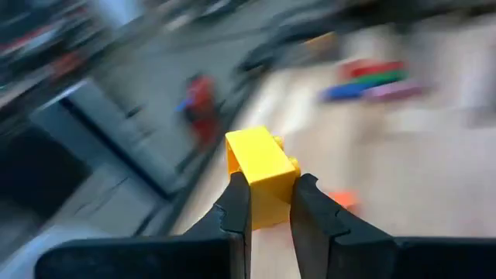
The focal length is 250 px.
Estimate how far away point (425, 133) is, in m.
0.325
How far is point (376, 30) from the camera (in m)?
0.540
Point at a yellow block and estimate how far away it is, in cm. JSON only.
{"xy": [257, 158], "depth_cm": 10.5}
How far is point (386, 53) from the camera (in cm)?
47.4
